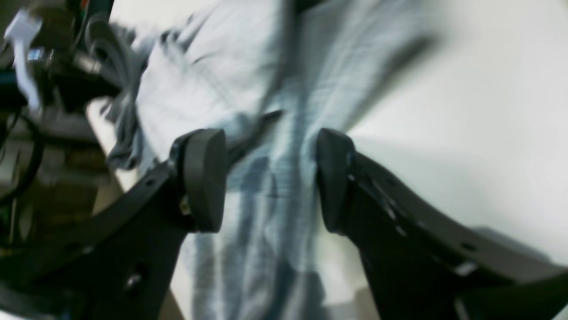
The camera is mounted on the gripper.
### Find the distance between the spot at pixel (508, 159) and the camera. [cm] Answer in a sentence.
I'd say 7.1 cm.

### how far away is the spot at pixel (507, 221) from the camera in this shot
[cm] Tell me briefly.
Maybe 7.0 cm.

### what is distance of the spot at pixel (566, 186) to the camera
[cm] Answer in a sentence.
I'd estimate 6.3 cm.

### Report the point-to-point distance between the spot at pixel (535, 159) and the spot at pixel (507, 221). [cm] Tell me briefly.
Around 1.9 cm.

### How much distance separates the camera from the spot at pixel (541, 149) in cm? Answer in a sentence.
It's about 6.6 cm away.

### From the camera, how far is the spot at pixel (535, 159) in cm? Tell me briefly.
6.7 cm from the camera.

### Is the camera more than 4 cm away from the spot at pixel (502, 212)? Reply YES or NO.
YES

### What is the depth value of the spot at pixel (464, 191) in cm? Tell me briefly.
Estimated at 7.7 cm.

